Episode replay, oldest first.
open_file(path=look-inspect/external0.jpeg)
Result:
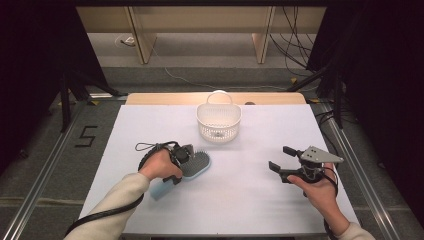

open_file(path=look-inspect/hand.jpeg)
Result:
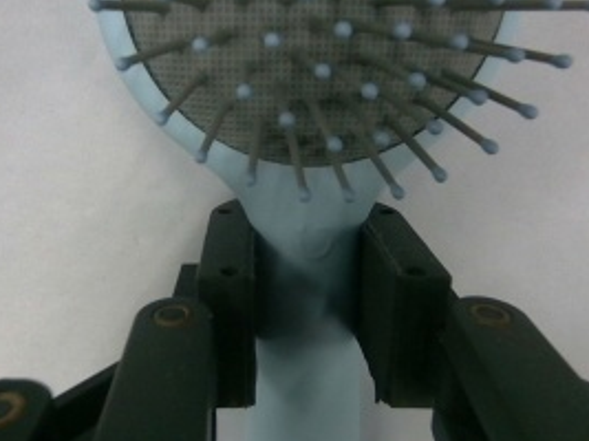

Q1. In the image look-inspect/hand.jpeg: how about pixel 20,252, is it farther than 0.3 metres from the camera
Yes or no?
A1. no

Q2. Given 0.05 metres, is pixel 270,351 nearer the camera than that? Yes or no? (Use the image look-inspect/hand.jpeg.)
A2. no

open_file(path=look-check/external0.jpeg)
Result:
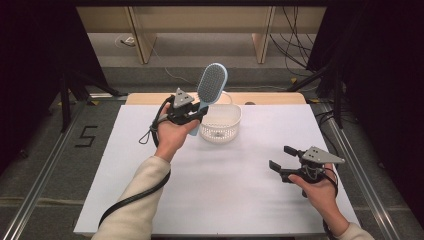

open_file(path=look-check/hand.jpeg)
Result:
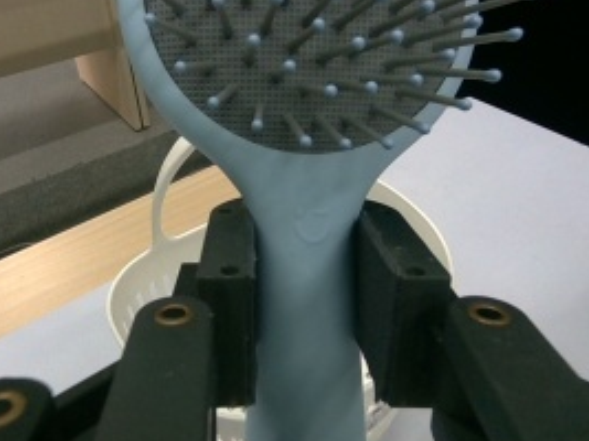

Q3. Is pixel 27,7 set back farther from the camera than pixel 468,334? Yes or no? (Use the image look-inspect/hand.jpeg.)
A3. yes

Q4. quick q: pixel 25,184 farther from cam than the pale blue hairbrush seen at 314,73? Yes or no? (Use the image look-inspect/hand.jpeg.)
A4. yes

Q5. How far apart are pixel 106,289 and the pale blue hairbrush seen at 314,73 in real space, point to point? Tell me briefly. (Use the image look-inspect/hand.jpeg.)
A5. Around 0.076 metres, point to point.

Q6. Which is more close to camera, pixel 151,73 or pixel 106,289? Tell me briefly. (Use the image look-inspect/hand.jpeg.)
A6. The closer one is pixel 151,73.

